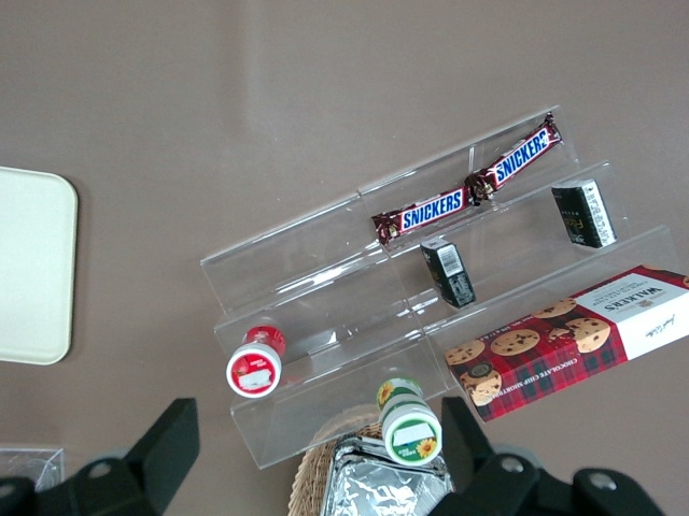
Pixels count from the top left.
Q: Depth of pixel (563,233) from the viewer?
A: That's 58 centimeters.
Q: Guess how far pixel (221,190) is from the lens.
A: I'd estimate 55 centimeters.
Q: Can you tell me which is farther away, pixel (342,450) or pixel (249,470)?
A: It's pixel (249,470).
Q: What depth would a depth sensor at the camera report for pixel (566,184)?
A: Close to 48 centimeters.
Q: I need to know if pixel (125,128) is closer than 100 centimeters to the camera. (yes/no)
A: yes
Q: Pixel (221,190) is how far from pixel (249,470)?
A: Best guess: 39 centimeters.
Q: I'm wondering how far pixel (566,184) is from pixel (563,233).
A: About 12 centimeters, straight-line.
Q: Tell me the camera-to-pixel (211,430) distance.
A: I'd say 60 centimeters.
